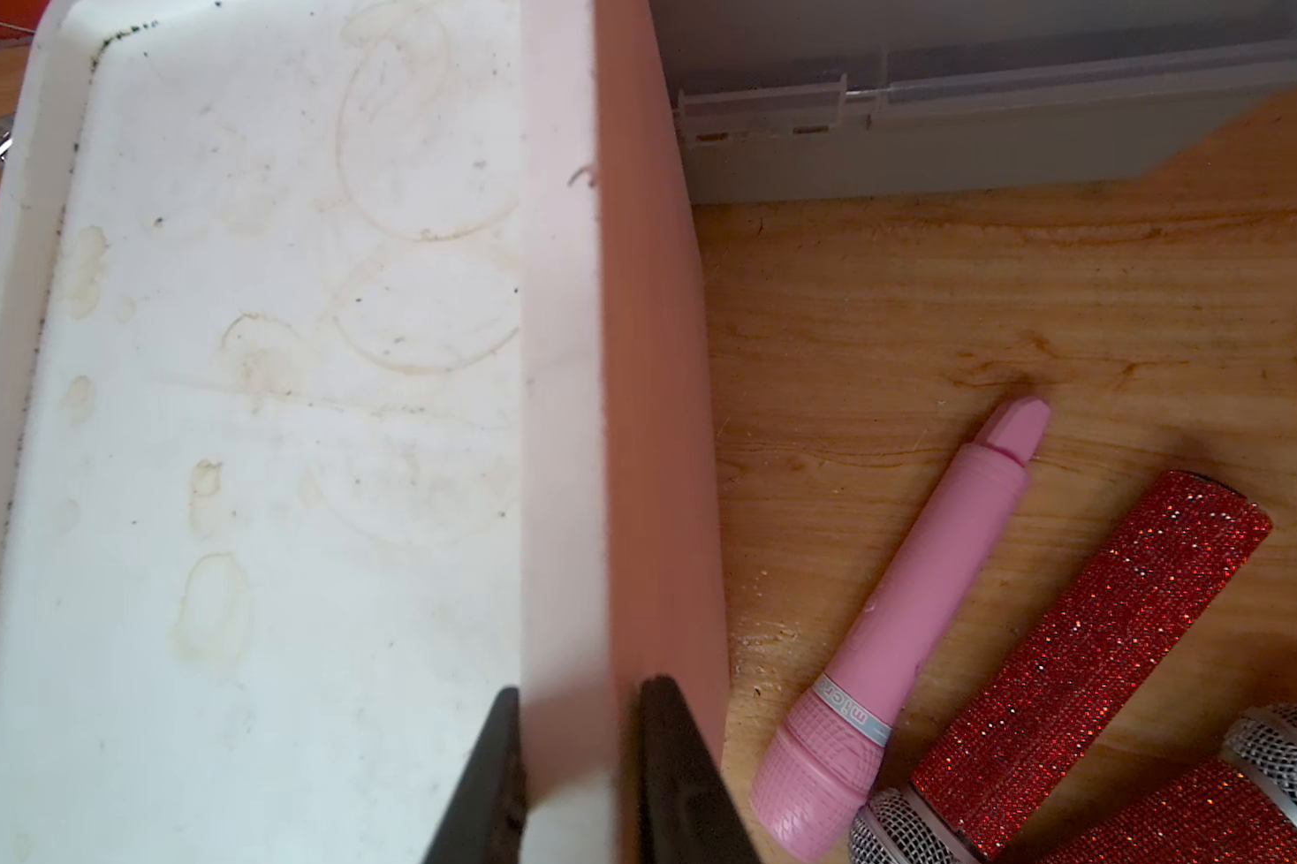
[request] The red glittery cylinder at pixel column 1189, row 534 — how long is it? [m] Just the number.
[reply] 0.182
